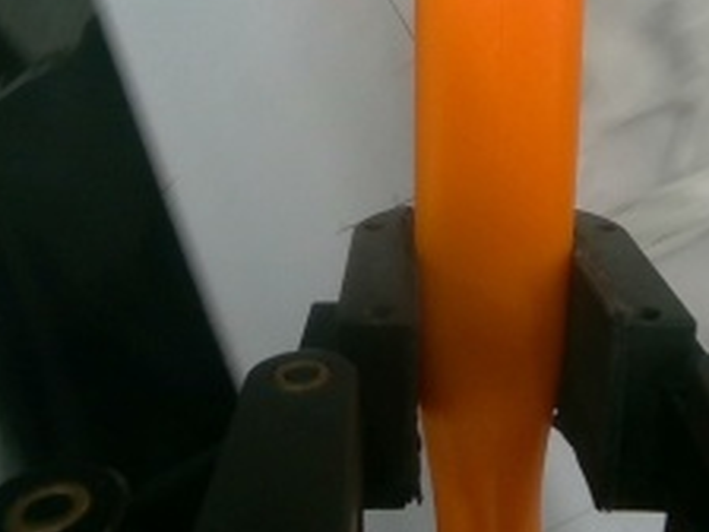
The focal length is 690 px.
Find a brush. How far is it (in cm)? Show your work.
Location: (498, 87)
Edges: (416, 227), (571, 228)
Span in the image = √((571 - 416)² + (228 - 227)²) = 155 px
Real span ≈ 2.0 cm
Depth = focal length × real span / span in the image = 690 × 2.0 / 155 = 8.9 cm
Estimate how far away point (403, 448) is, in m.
0.079
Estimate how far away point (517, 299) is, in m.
0.090
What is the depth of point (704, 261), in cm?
19.2
